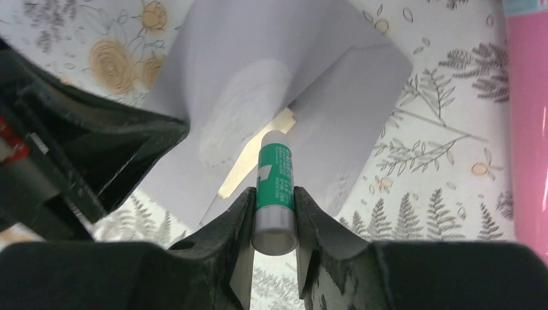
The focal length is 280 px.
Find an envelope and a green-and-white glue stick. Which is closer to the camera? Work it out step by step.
Envelope: pixel (267, 55), depth: about 17.8 cm
Green-and-white glue stick: pixel (274, 240), depth: about 11.5 cm
Compare the depths: 11.5 < 17.8
Closer: green-and-white glue stick
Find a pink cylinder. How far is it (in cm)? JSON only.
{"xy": [528, 25], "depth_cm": 11.7}
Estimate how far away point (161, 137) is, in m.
0.185
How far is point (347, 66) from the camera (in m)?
0.169
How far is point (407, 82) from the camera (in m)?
0.164
